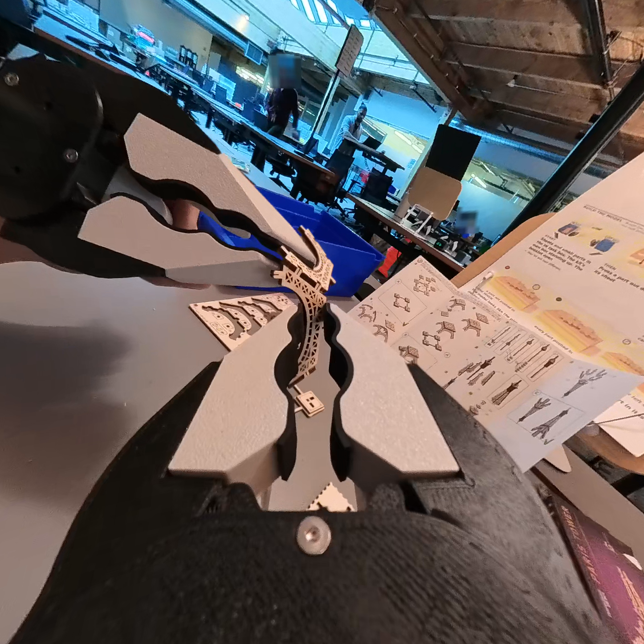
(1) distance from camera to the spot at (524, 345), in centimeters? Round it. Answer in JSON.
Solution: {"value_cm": 39}
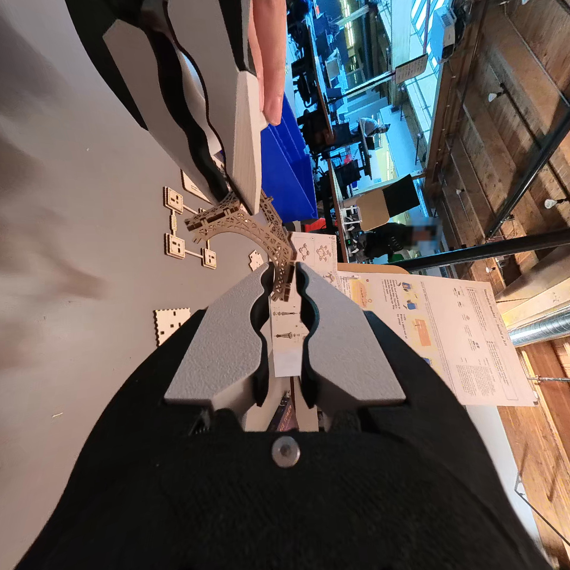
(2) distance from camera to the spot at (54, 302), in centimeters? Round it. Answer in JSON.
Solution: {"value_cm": 17}
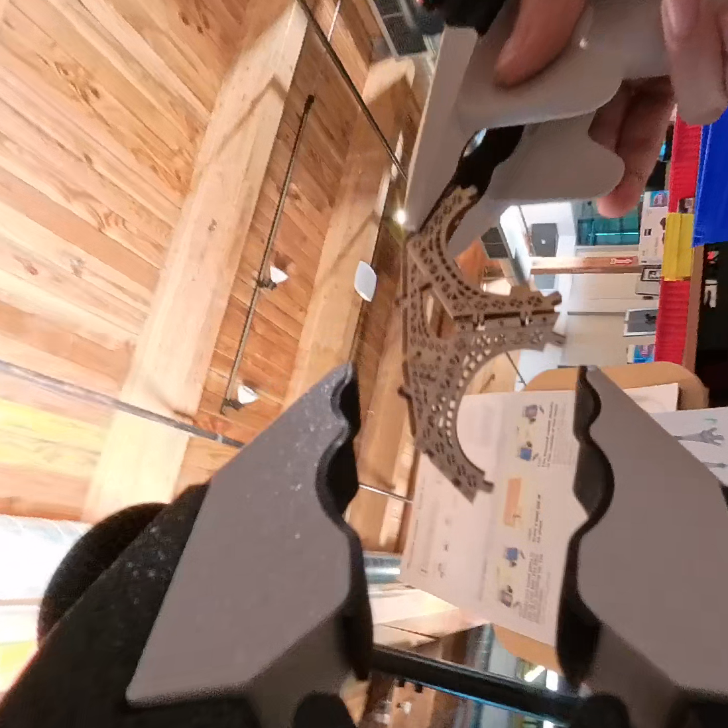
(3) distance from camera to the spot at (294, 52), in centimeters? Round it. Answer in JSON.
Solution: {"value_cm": 355}
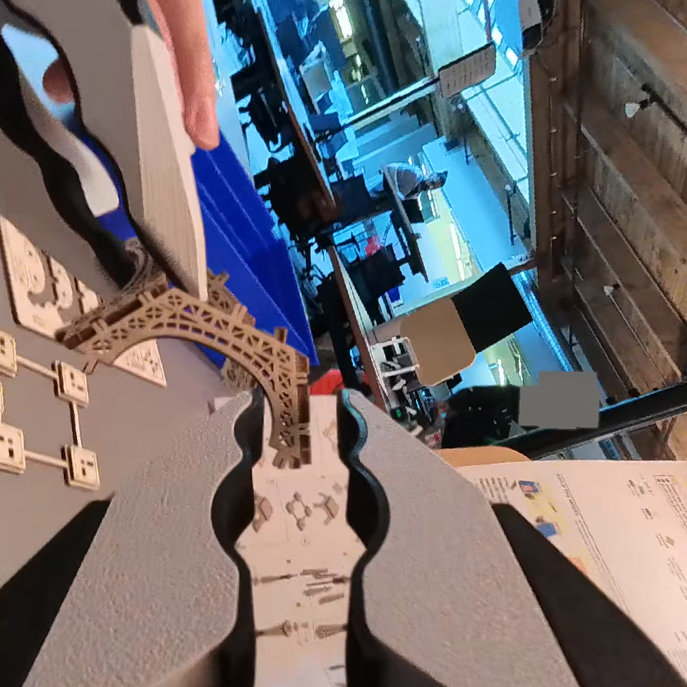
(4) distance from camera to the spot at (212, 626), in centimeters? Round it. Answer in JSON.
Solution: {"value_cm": 7}
